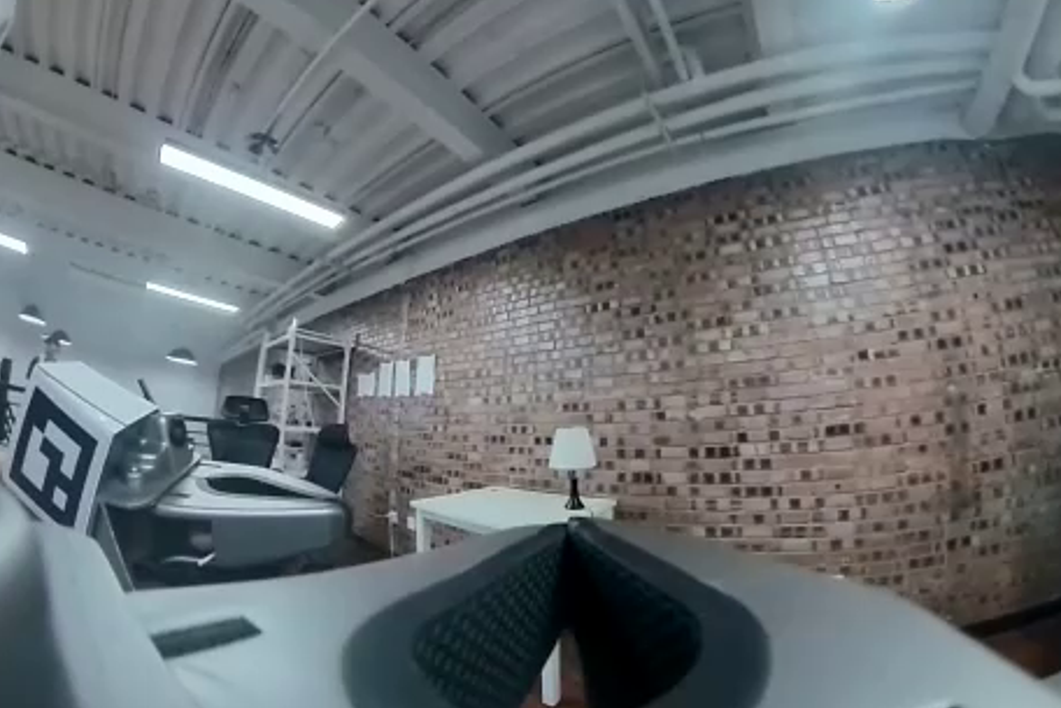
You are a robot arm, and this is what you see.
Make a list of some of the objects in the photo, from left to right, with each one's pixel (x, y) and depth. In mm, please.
1. white metal shelf: [298, 399], 2953 mm
2. black office chair: [333, 455], 2040 mm
3. white table lamp: [573, 450], 1472 mm

